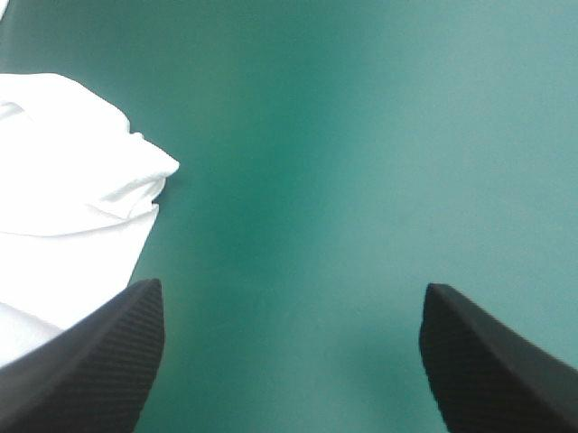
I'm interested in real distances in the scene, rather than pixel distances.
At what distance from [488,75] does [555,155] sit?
8.7 centimetres

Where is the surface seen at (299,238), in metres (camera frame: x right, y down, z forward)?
(0.009, 0.036, 0.373)

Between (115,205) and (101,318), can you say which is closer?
(101,318)

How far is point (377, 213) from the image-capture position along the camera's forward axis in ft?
1.199

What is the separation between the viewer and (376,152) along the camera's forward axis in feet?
1.252

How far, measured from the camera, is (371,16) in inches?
16.71

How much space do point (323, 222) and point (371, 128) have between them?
0.093 metres

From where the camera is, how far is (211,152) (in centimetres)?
41.5

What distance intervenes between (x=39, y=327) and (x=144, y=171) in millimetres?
163

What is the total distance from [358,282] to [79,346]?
0.939ft

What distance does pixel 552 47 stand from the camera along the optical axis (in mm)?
378

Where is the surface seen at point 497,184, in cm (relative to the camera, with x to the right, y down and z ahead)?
(16.4, -0.9, 35.3)

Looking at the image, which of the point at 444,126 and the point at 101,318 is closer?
the point at 101,318

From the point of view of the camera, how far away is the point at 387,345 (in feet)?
1.094

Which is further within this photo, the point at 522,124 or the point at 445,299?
the point at 522,124

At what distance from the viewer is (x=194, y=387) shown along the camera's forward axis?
1.158ft

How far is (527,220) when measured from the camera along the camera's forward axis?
340 millimetres

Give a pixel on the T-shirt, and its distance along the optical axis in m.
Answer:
(64, 198), 0.406 m
